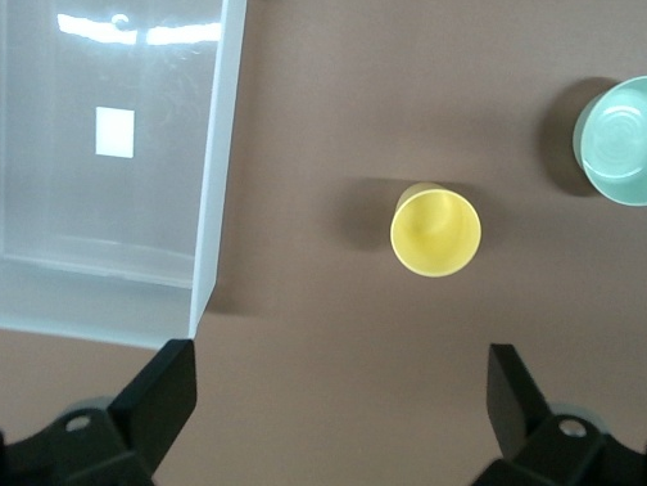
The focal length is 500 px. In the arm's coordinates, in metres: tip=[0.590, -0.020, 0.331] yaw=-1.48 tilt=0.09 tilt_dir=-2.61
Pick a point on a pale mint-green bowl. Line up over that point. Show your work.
Pale mint-green bowl: at (642, 135)
Spot straight below the gripper: (350, 187)
Error right in the picture ~ 0.295 m
Error up in the picture ~ 0.047 m
Picture right, in the arm's axes = (cos(yaw), sin(yaw)) = (cos(-1.48), sin(-1.48)) = (0.091, -0.996)
Picture up, in the arm's axes = (-sin(yaw), cos(yaw)) = (0.996, 0.091)
Move = error right * picture right + error up * picture up = 0.295 * (0.091, -0.996) + 0.047 * (0.996, 0.091) = (0.074, -0.290) m
Goal = tip + move = (0.590, -0.020) + (0.074, -0.290) = (0.664, -0.310) m
Length of the move = sqrt(0.074**2 + (-0.290)**2) = 0.299 m
Lined up before the move (within 0.02 m)? 0.299 >= 0.02, so no
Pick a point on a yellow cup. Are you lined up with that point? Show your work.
Yellow cup: at (437, 225)
Spot straight below the gripper: (350, 187)
Error right in the picture ~ 0.087 m
Error up in the picture ~ -0.040 m
Picture right, in the arm's axes = (cos(yaw), sin(yaw)) = (cos(-1.48), sin(-1.48)) = (0.091, -0.996)
Picture up, in the arm's axes = (-sin(yaw), cos(yaw)) = (0.996, 0.091)
Move = error right * picture right + error up * picture up = 0.087 * (0.091, -0.996) + (-0.040) * (0.996, 0.091) = (-0.032, -0.090) m
Goal = tip + move = (0.590, -0.020) + (-0.032, -0.090) = (0.558, -0.110) m
Length of the move = sqrt((-0.032)**2 + (-0.090)**2) = 0.096 m
Lined up (within 0.02 m)? 0.096 >= 0.02, so no
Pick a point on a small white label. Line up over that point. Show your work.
Small white label: at (114, 122)
Spot straight below the gripper: (350, 187)
Error right in the picture ~ -0.224 m
Error up in the picture ~ 0.070 m
Picture right, in the arm's axes = (cos(yaw), sin(yaw)) = (cos(-1.48), sin(-1.48)) = (0.091, -0.996)
Picture up, in the arm's axes = (-sin(yaw), cos(yaw)) = (0.996, 0.091)
Move = error right * picture right + error up * picture up = -0.224 * (0.091, -0.996) + 0.070 * (0.996, 0.091) = (0.049, 0.229) m
Goal = tip + move = (0.590, -0.020) + (0.049, 0.229) = (0.639, 0.209) m
Length of the move = sqrt(0.049**2 + 0.229**2) = 0.234 m
Lined up before the move (within 0.02 m)? 0.234 >= 0.02, so no
